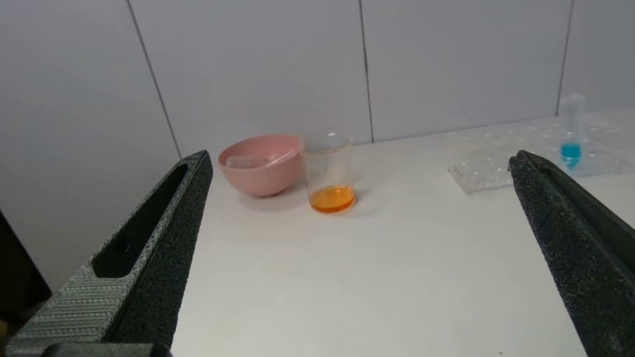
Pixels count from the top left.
The depth of the spot at pixel (453, 105) is 0.769 meters.
The spot at pixel (310, 3) has a depth from the camera of 0.665 meters.
The image puts the spot at pixel (66, 182) at a depth of 0.821 meters.
The distance from the camera to the spot at pixel (558, 231) is 0.093 meters.
